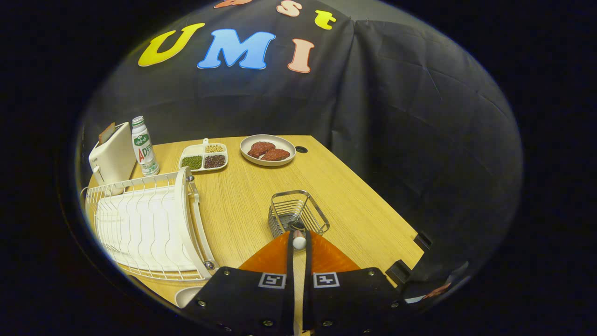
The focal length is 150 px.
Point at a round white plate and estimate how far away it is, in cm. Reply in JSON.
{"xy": [282, 143], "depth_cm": 61.4}
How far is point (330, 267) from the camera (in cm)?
7.7
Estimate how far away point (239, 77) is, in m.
0.54
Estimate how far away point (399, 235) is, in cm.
33.8
